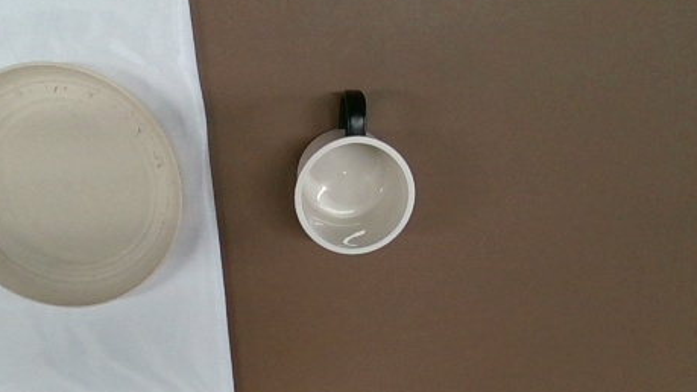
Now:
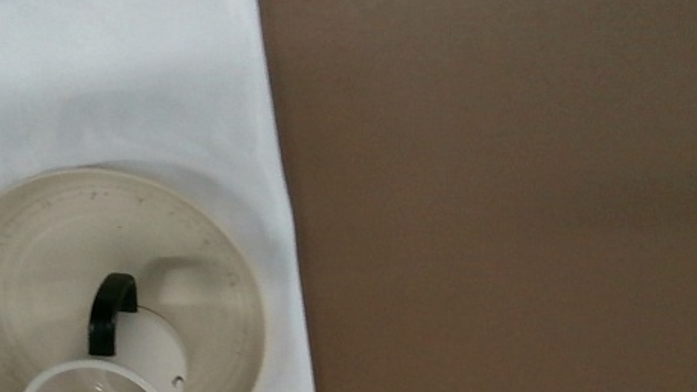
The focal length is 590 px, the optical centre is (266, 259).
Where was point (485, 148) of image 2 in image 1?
[350, 69]
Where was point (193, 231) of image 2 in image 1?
[130, 121]
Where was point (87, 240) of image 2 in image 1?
[48, 125]
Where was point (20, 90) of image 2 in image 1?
[3, 3]
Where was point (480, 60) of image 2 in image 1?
[346, 1]
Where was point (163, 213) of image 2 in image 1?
[107, 106]
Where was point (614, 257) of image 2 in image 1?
[447, 161]
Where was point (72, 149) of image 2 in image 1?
[40, 52]
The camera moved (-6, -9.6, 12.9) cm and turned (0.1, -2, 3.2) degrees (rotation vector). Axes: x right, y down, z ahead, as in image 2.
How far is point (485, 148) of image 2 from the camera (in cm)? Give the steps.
Match in image 1: (350, 69)
Lens distortion: small
Corrected for the turn = (350, 69) rotated by (-0.1, 2, -3.2) degrees = (360, 64)
Disparity in x = 360 - 485 = -125 px
Pixels from centre = 360 - 266 = 94 px
Depth = (focal length * move right - pixels from centre * move ahead) / disparity = (590 * (-6) - 94 * 12.9) / (-125) = (-3540 - 1212.6) / (-125) = -4752.6 / (-125) = 38.0 cm
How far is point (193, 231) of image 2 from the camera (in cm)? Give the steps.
Match in image 1: (130, 121)
Lens distortion: small
Corrected for the turn = (130, 121) rotated by (-0.1, 2, -3.2) degrees = (144, 130)
Disparity in y = 130 - 231 = -101 px
Pixels from centre = 130 - 259 = -129 px
Depth = (focal length * move down - pixels from centre * move ahead) / disparity = (590 * (-9.6) - (-129) * 12.9) / (-101) = (-5664 - (-1664.1)) / (-101) = -3999.9 / (-101) = 39.6 cm
